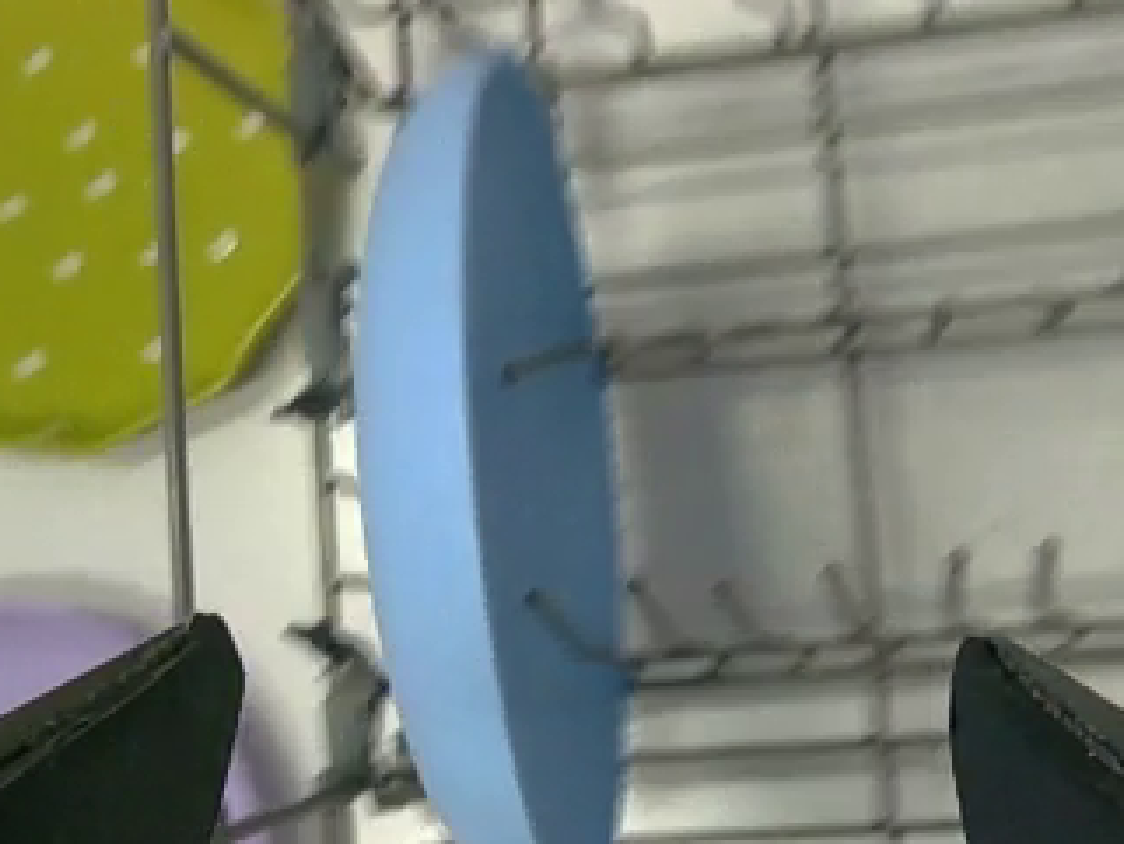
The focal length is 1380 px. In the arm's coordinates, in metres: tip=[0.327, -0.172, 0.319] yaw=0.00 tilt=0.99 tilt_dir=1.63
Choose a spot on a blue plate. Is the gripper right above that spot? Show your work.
Blue plate: pixel (481, 649)
Where the gripper would land: (710, 654)
Gap right in the picture ≈ -0.029 m
Gap up in the picture ≈ 0.001 m
Picture right, in the arm's axes = (cos(yaw), sin(yaw)) = (cos(0.00), sin(0.00)) = (1.000, 0.000)
Picture up, in the arm's axes = (-sin(yaw), cos(yaw)) = (0.000, 1.000)
Move = gap right × picture right + gap up × picture up = -0.029 × (1.000, 0.000) + 0.001 × (0.000, 1.000) = (-0.029, 0.001) m
New position = tip + move = (0.327, -0.172) + (-0.029, 0.001) = (0.298, -0.171) m
Length of the move = √((-0.029)² + 0.001²) = 0.029 m
Lined up (within 0.02 m)? 0.029 ≥ 0.02, so no
